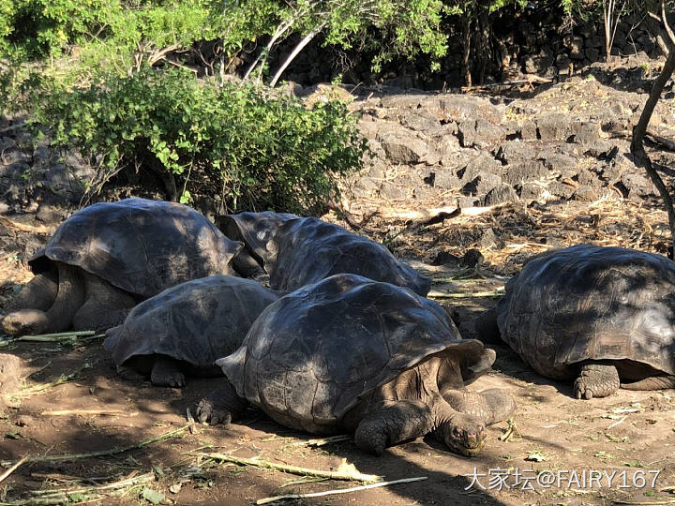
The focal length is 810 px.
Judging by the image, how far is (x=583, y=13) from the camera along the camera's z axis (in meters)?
23.3

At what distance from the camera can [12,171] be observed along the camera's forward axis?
1414cm

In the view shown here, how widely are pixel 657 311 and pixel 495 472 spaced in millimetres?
1677

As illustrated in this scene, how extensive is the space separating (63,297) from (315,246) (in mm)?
2059

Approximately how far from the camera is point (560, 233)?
34.5ft

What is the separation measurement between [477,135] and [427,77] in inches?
368

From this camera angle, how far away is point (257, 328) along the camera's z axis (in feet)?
13.9

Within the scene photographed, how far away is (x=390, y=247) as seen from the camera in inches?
398

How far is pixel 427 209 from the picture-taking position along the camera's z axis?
12.8m

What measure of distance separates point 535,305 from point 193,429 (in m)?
2.20

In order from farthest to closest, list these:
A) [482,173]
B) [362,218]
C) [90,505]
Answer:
[482,173]
[362,218]
[90,505]

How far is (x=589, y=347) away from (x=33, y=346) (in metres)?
3.83

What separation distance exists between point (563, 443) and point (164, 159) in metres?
6.00

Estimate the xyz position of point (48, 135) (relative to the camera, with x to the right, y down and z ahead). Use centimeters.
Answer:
(-563, -229, 1583)

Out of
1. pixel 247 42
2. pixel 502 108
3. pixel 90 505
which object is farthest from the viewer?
pixel 247 42

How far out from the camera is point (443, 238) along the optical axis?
34.8ft

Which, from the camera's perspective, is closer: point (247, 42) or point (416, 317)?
point (416, 317)

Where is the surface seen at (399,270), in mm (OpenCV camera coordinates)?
(454, 126, 5922)

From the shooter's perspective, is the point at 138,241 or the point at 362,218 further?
the point at 362,218

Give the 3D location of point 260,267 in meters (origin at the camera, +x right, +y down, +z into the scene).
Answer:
(-0.70, 0.13, 7.39)

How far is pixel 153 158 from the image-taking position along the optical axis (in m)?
9.43

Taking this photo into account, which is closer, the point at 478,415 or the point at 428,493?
the point at 428,493

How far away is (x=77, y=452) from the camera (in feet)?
12.4
